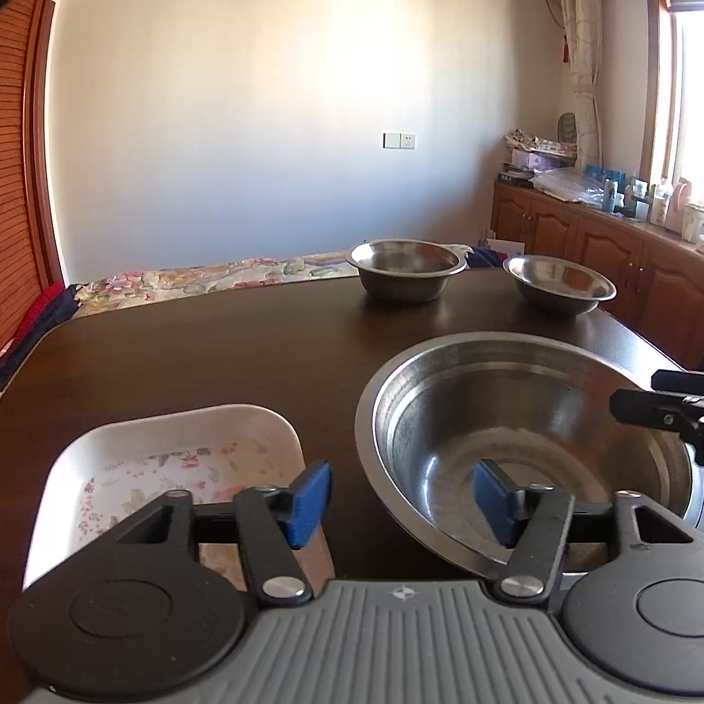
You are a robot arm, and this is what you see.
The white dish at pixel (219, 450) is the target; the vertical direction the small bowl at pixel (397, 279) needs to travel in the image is down.
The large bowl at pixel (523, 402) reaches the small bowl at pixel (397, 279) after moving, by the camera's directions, 7 cm to the left, 11 cm up and 18 cm forward.
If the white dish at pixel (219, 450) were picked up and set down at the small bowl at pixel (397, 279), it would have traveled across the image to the right.
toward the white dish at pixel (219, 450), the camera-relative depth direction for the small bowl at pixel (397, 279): closer
